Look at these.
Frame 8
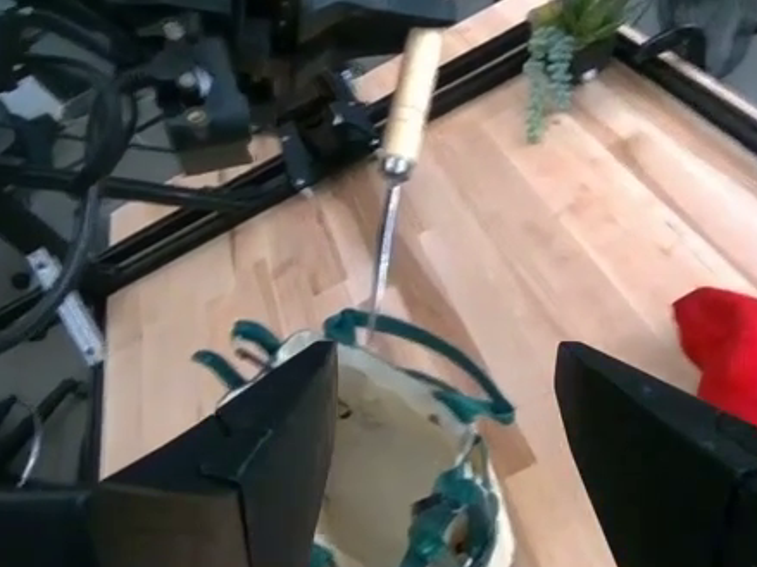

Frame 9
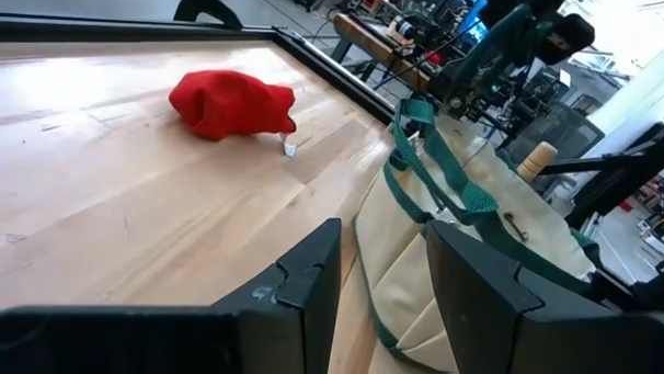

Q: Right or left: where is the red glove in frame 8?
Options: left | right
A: right
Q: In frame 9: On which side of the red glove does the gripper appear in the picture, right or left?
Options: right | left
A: right
